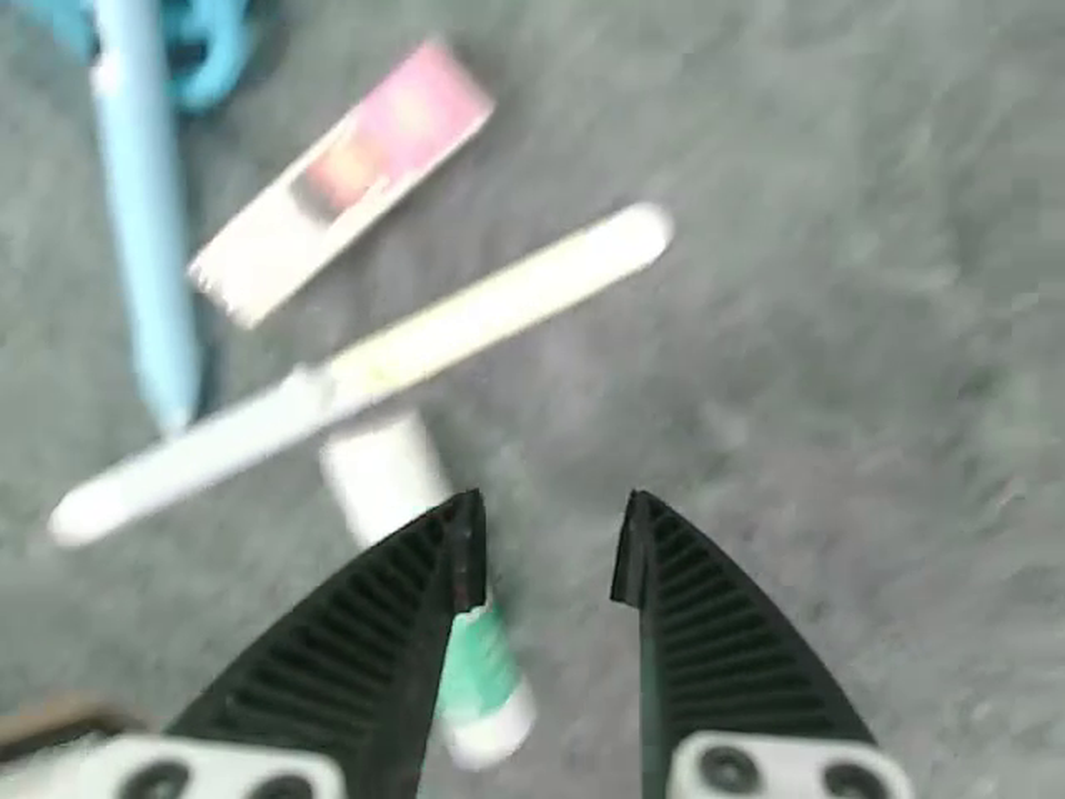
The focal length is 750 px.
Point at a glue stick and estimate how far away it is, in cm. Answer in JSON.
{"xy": [383, 470], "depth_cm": 15.8}
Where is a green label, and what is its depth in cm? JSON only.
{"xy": [478, 681], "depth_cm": 16.3}
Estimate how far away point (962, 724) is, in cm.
20.0
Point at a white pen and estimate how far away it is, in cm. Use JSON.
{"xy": [571, 270], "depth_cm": 14.9}
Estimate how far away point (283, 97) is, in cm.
14.1
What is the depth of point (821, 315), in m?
0.16
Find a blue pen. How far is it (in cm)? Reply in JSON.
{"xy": [130, 79], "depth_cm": 13.0}
